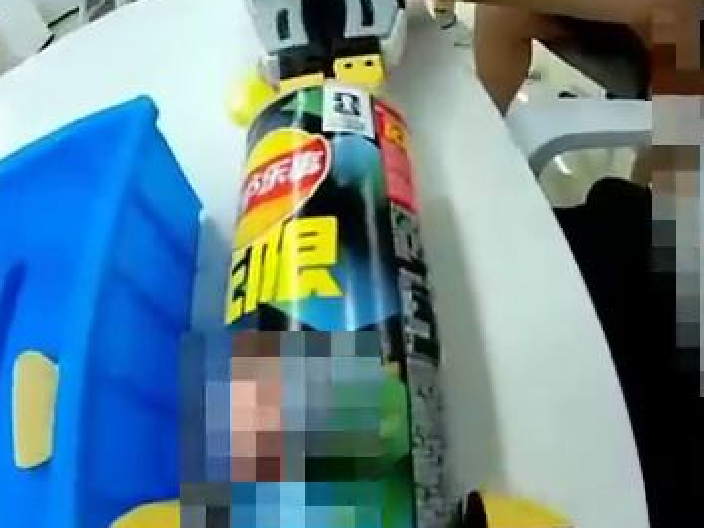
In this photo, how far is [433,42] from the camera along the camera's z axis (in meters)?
0.271

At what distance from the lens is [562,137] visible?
0.328 metres

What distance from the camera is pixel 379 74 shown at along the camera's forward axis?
170mm

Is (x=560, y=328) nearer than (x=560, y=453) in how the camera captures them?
No

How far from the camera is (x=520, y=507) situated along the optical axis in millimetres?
86

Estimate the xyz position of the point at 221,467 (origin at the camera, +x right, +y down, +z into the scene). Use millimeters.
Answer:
(-27, 42, 76)

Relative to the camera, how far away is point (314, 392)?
8.4cm

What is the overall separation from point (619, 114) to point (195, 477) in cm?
44.1

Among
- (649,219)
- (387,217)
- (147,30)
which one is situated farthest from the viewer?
(147,30)

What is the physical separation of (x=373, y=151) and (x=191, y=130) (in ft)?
0.572

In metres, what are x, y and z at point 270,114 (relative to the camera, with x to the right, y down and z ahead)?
(-0.029, -0.054, 0.142)

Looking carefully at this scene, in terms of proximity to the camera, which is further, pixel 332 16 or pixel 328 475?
pixel 332 16

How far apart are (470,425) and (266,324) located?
8.7 cm

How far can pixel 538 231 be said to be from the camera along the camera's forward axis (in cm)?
17.6

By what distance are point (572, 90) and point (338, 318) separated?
1661 millimetres

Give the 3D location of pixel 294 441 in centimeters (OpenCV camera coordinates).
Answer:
(-1.2, 3.6, 8.0)

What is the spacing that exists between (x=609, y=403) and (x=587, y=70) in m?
0.906

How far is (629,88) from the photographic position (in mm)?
669

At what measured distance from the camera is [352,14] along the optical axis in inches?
7.20

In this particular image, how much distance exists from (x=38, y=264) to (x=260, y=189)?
0.184 m

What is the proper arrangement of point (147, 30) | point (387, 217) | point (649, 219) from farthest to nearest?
point (147, 30) > point (649, 219) > point (387, 217)

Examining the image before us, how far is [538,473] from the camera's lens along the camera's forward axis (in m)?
0.124

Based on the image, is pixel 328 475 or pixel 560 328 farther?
pixel 560 328
